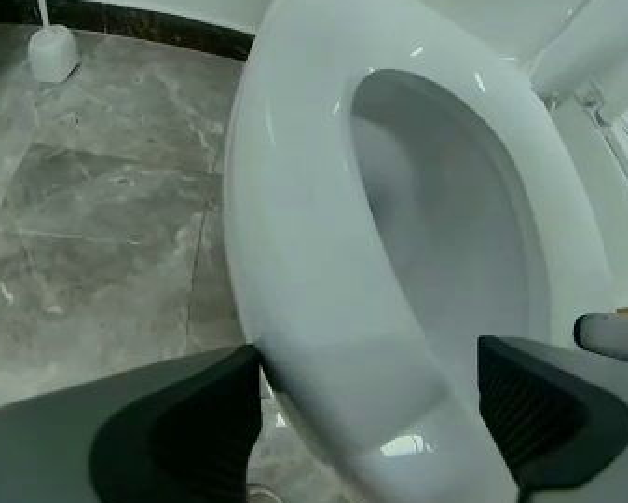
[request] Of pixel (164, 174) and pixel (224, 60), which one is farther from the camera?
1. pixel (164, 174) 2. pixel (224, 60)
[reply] 2
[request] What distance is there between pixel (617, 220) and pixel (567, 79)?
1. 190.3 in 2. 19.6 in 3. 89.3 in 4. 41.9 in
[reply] 2
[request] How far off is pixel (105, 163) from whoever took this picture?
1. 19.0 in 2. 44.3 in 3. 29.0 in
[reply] 1
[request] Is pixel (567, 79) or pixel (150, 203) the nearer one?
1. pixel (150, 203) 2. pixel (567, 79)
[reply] 1
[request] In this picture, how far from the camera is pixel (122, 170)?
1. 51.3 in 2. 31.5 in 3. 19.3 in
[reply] 3
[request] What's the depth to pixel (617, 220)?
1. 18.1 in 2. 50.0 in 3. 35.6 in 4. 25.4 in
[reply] 1
